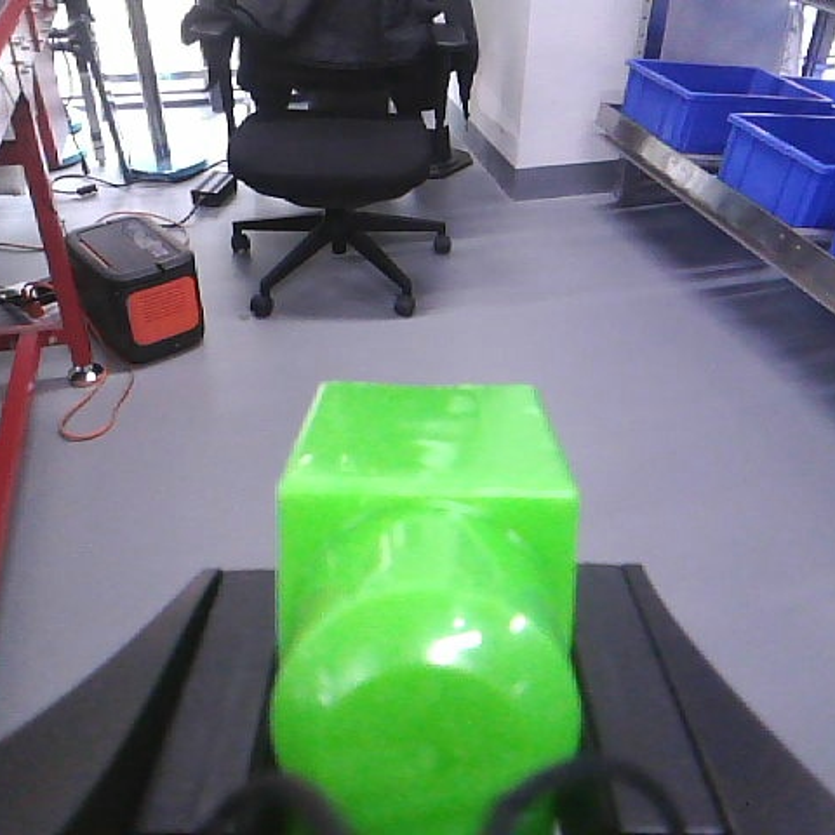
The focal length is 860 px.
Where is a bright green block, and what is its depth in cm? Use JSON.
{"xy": [427, 524], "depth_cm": 9.2}
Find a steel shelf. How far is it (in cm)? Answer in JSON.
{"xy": [809, 261], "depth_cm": 182.9}
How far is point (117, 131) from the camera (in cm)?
273.8
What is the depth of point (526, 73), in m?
2.604
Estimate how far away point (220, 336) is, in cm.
217.9
